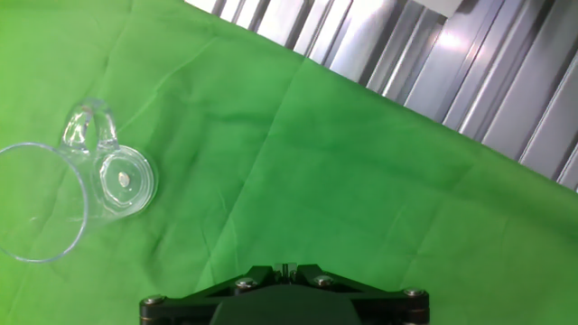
For this image, determine the depth of the spot at column 349, row 54. [cm] Round it.
39 cm
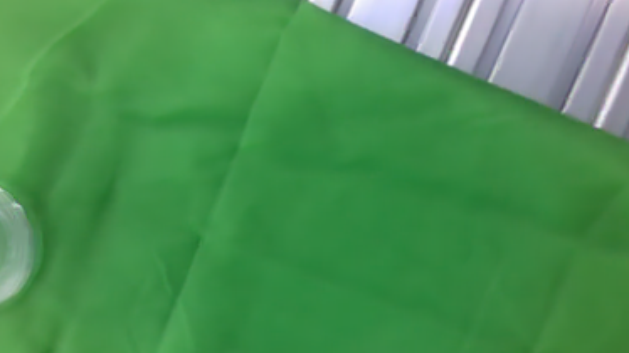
For this image, determine the depth of the spot at column 559, row 9. [cm] Round it.
39 cm
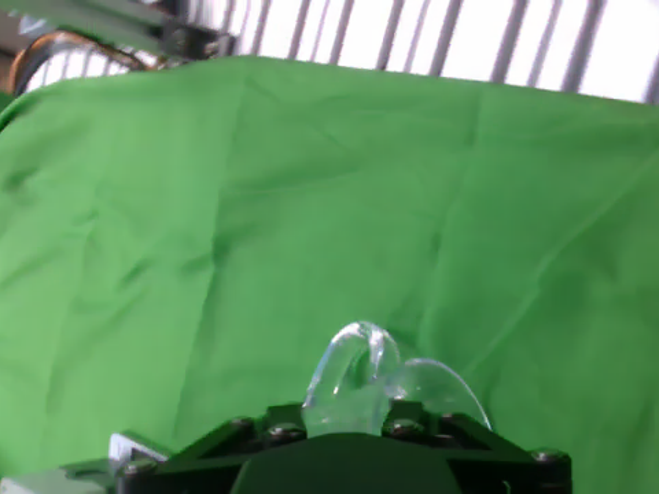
For this image, determine the depth of the spot at column 306, row 56. [cm] Round it.
38 cm
